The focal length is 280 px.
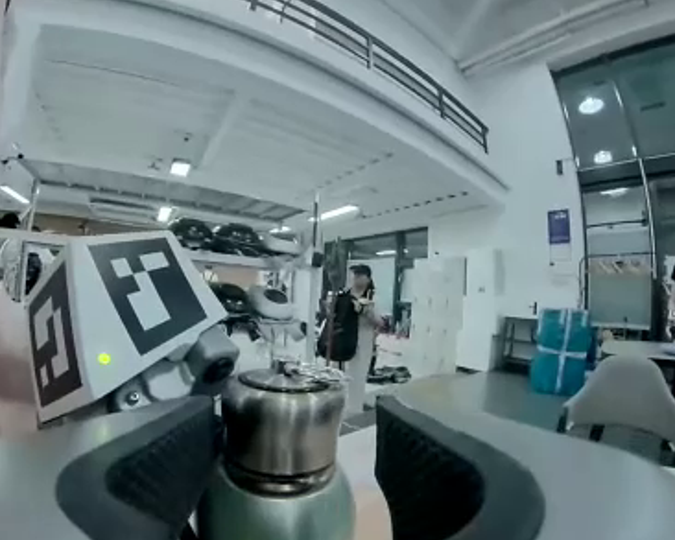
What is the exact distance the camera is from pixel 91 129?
83.27 inches

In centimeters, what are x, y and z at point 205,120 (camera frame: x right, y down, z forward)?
(-129.1, -152.4, 238.7)

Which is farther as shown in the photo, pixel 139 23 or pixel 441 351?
pixel 441 351

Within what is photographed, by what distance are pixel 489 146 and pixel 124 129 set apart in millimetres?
5176

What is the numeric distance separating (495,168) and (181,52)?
3.87 metres

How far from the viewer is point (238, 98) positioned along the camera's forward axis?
189.5cm

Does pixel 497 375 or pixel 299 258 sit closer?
pixel 299 258

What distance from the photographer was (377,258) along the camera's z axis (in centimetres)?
595.5

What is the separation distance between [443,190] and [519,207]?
46.18 inches

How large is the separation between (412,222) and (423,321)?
1.86m

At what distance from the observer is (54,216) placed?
3.73 m

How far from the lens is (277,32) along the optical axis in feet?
5.22

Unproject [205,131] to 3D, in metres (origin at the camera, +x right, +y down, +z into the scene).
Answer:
(-1.377, -1.500, 2.568)

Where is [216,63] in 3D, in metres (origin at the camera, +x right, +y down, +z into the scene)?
(-0.769, -1.407, 1.491)

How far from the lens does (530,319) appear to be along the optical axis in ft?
11.33

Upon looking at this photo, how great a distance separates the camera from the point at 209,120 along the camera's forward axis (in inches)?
94.19

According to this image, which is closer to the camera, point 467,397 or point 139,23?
point 139,23

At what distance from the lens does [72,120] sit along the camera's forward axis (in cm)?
188.4

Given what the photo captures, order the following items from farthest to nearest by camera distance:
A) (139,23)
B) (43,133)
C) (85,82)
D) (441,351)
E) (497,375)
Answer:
(441,351) > (497,375) > (43,133) > (85,82) > (139,23)

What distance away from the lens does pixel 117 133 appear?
90.20 inches

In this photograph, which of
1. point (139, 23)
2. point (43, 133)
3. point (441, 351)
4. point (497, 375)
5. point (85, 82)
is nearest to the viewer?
point (139, 23)

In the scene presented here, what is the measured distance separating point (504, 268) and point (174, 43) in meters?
4.53

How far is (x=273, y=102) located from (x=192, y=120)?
104.0cm
